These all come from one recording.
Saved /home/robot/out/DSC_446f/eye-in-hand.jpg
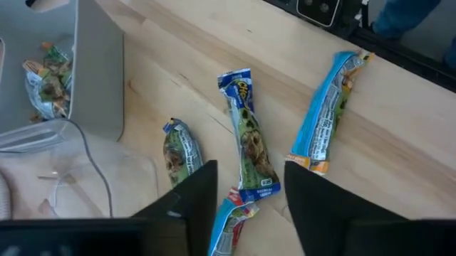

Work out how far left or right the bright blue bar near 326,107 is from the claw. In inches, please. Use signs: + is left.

-3.0

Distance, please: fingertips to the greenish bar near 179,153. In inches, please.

5.7

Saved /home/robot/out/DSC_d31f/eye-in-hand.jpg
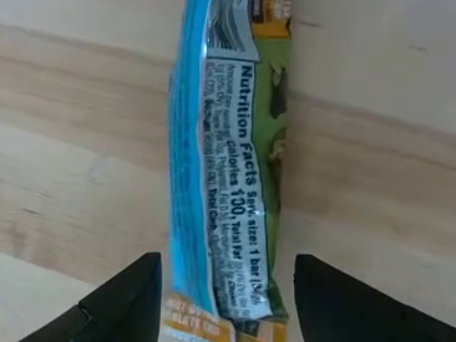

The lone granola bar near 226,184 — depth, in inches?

3.9

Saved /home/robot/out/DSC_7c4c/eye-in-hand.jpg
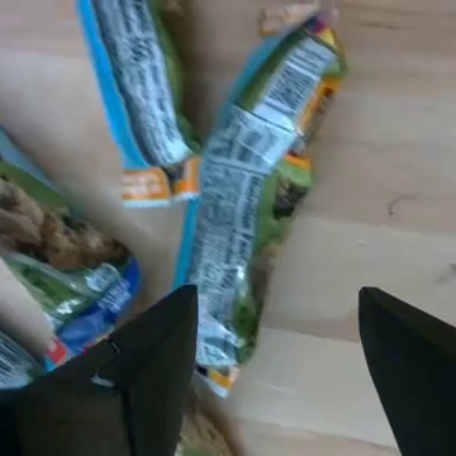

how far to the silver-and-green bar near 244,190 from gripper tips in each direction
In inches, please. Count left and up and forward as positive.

0.4, 1.0, 1.0

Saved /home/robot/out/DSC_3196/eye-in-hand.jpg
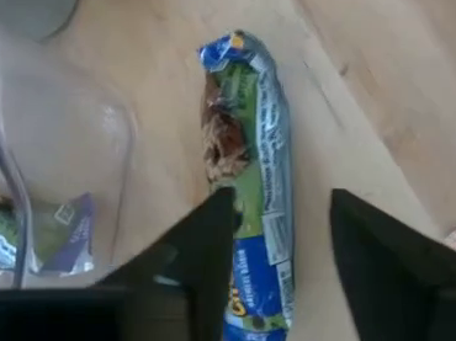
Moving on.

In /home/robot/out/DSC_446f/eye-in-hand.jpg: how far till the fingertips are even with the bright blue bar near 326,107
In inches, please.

4.2

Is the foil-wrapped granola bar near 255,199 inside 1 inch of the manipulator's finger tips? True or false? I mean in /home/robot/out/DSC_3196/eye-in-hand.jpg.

False.

